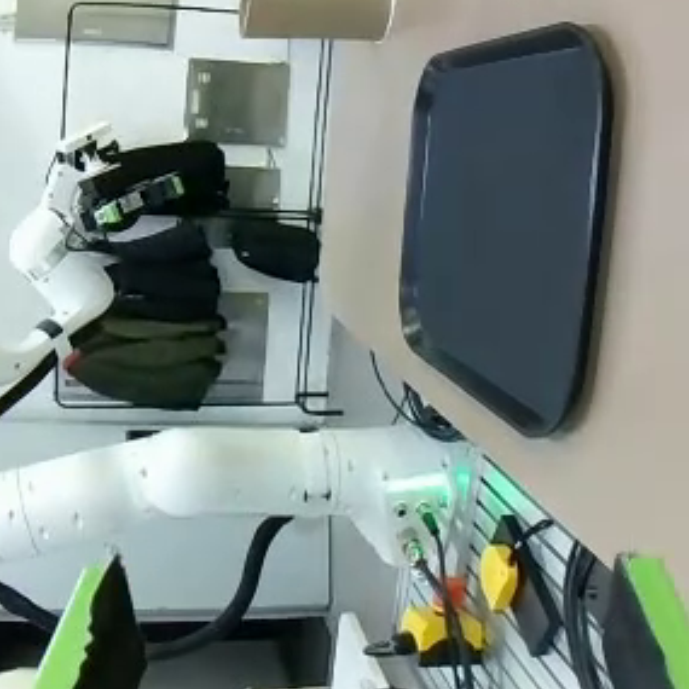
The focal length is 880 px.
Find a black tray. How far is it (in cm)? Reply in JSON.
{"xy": [516, 112], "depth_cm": 61.0}
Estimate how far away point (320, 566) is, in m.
4.711
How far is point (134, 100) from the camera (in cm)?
420.1
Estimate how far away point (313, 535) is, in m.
4.689
